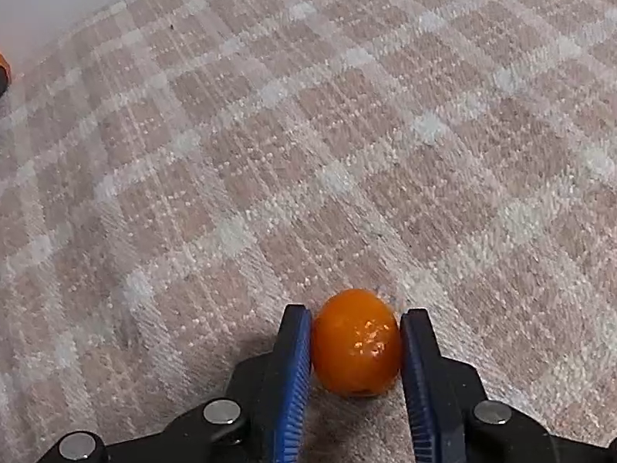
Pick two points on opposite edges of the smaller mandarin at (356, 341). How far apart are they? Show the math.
True span ≈ 2.8 cm
Edge pixels: (356, 288), (356, 397)
Span in pixels = 397 − 288 = 109 px
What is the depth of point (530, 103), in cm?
16.8
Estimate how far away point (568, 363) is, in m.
0.121
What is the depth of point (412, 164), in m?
0.162
